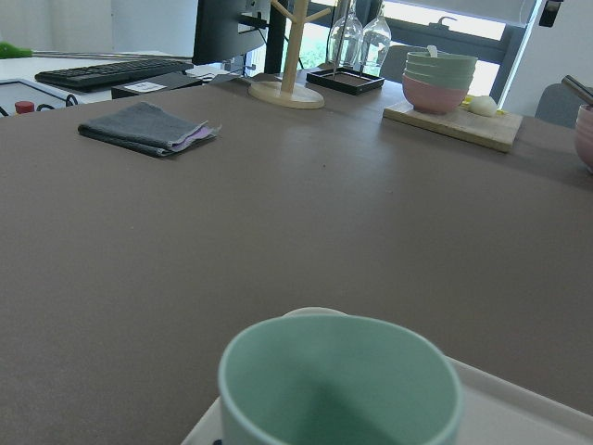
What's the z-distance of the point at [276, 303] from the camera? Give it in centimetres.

About 30.0 centimetres from the camera.

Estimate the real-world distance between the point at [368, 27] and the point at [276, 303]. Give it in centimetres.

They're about 98.6 centimetres apart.

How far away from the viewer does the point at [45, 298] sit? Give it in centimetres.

26.7 centimetres or so.

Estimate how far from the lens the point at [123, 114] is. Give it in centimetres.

The camera is 55.7 centimetres from the point at [123, 114].

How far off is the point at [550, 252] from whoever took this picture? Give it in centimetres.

Approximately 44.1 centimetres.

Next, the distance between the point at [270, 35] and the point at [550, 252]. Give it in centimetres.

That's roughly 79.1 centimetres.

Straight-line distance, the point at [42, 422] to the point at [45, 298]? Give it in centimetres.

It comes to 9.1 centimetres.

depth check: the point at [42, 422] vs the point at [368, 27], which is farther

The point at [368, 27] is the more distant one.

